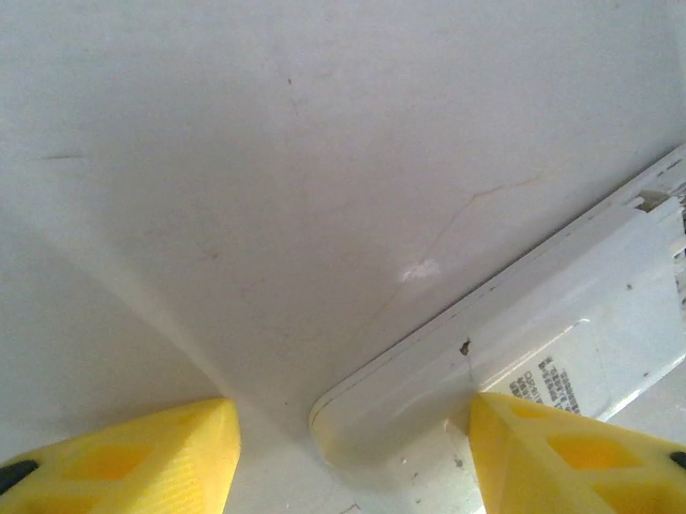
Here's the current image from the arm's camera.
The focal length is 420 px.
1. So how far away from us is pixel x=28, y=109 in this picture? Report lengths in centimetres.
6.4
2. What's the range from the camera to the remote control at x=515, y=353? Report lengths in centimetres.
8.9
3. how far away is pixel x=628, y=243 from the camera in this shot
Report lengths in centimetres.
9.6
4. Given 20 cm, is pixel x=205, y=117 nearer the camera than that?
Yes.
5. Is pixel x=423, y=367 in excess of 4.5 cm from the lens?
Yes.
